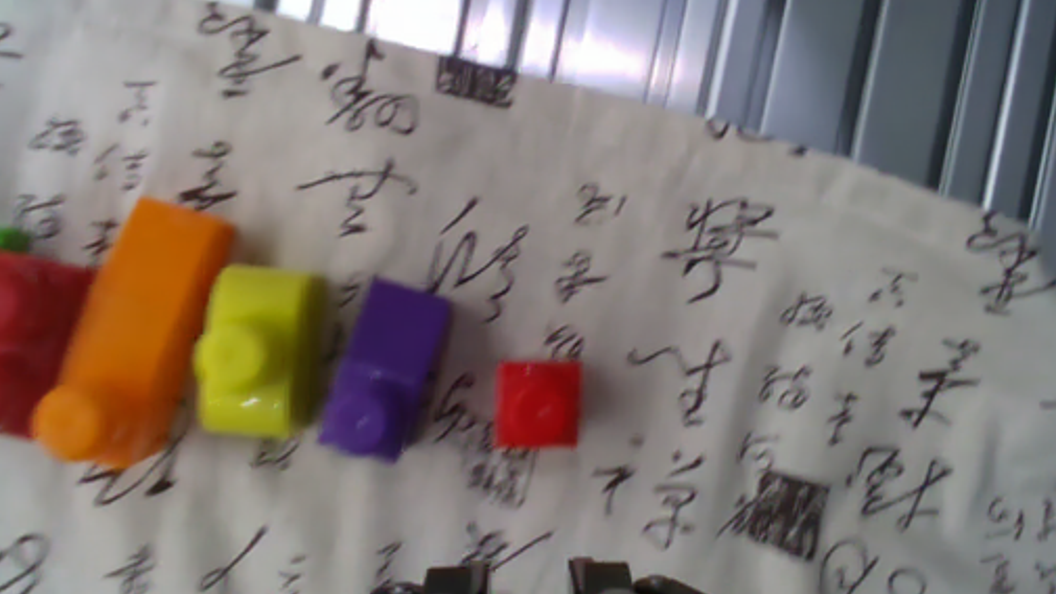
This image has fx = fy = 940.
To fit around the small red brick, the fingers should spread 3.0 cm.
